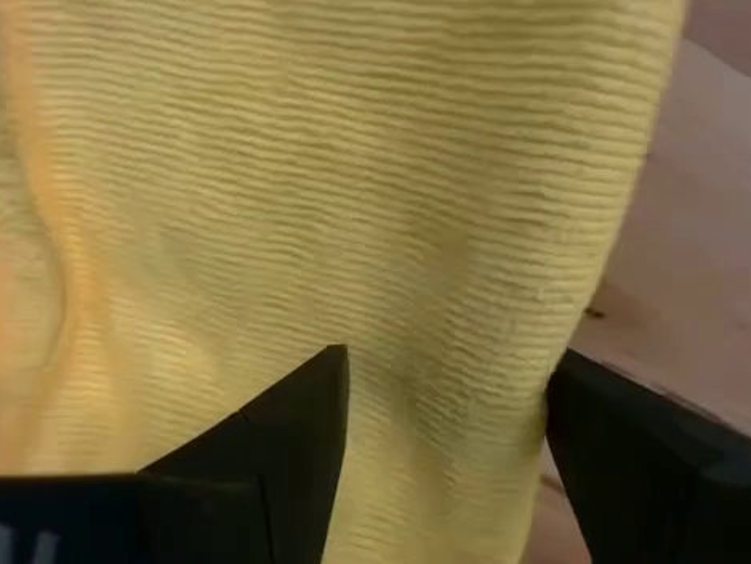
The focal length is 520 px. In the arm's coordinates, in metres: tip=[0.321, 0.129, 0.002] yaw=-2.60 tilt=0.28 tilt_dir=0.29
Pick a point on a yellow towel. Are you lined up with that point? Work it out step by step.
Yellow towel: at (285, 170)
Where the gripper would land: (450, 367)
Offset right in the picture ≈ -0.037 m
Offset up in the picture ≈ 0.040 m
Picture right, in the arm's axes = (cos(yaw), sin(yaw)) = (cos(-2.60), sin(-2.60)) = (-0.857, -0.516)
Picture up, in the arm's axes = (-sin(yaw), cos(yaw)) = (0.516, -0.857)
Move = offset right × picture right + offset up × picture up = -0.037 × (-0.857, -0.516) + 0.040 × (0.516, -0.857) = (0.052, -0.015) m
New position = tip + move = (0.321, 0.129) + (0.052, -0.015) = (0.373, 0.114) m
Distance to move = √(0.052² + (-0.015)²) = 0.054 m
Lined up (within 0.02 m)? 0.054 ≥ 0.02, so no
